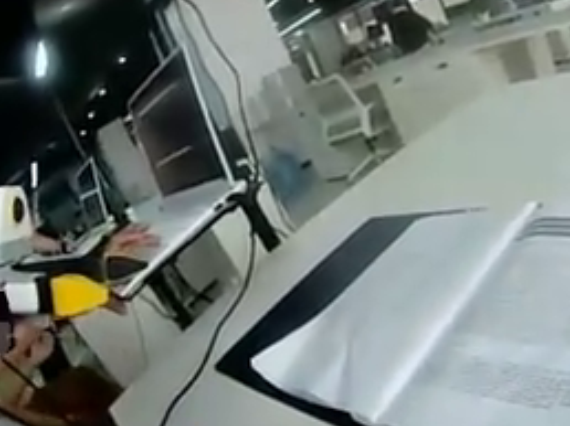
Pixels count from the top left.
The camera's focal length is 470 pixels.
Which of the surface at (x=553, y=171) and the surface at (x=286, y=3) is at the greater distance from the camera?
The surface at (x=286, y=3)
Which of the surface at (x=325, y=129) and the surface at (x=429, y=100) is at the greater distance from the camera?
The surface at (x=325, y=129)
Which of the surface at (x=191, y=62) and the surface at (x=476, y=60) is at the greater distance from the camera?
The surface at (x=476, y=60)
Tell me how far into the scene the surface at (x=518, y=118) sits, measured from the camera.
80 cm
Work out how far the surface at (x=476, y=60) is from the surface at (x=325, y=129).
143 cm
